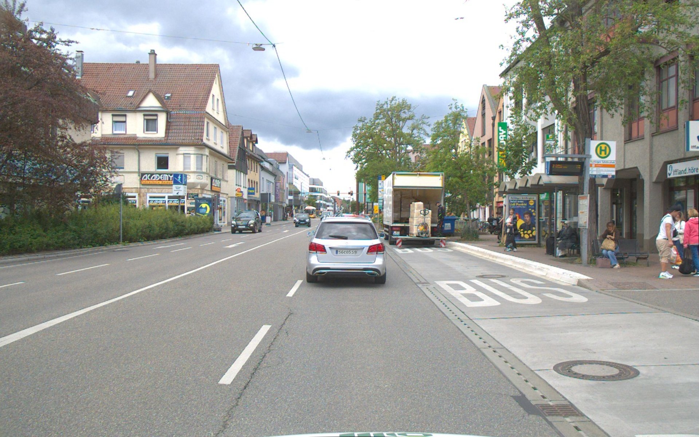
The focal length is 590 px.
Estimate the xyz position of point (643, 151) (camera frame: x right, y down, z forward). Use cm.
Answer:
(1035, -218, 2113)

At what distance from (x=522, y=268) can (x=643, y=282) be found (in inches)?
167

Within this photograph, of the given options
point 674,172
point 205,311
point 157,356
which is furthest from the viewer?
point 674,172

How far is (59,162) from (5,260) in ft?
16.3

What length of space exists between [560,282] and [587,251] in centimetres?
521

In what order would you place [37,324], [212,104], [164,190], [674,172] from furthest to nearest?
[212,104], [164,190], [674,172], [37,324]

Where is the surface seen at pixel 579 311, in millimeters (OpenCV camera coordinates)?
(3544, 1450, 9295)

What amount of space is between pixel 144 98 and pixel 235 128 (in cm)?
1902

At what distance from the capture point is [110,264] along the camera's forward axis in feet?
57.5

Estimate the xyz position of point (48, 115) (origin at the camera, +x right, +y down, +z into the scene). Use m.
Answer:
(-11.13, -3.45, 21.38)

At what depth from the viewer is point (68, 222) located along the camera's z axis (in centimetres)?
2397

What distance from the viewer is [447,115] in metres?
34.8

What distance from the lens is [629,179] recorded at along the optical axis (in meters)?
28.4

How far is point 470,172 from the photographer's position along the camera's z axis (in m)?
35.0

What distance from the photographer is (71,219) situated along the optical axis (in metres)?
27.0

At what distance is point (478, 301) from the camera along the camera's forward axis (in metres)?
10.6

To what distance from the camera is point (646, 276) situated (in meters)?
14.0

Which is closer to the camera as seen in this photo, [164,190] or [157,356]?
[157,356]

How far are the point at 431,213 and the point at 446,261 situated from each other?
8.48 m

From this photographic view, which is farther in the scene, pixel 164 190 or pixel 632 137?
pixel 164 190

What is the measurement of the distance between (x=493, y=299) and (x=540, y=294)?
105cm

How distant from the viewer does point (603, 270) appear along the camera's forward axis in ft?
48.5
